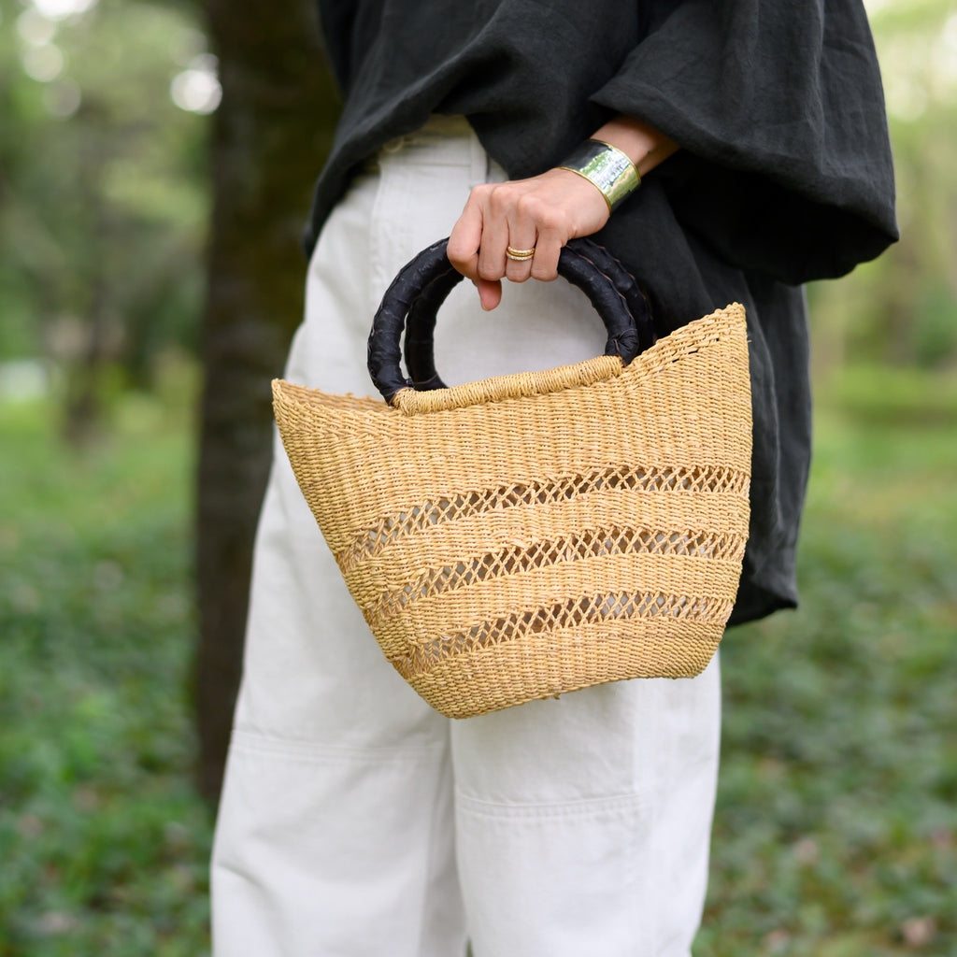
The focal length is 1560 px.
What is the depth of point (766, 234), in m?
1.18
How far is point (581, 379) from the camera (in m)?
1.04
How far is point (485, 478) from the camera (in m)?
1.03
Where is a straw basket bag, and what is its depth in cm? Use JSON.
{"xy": [536, 496], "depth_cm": 103.8}
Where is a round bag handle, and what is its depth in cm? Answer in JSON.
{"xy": [443, 278], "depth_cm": 111.4}
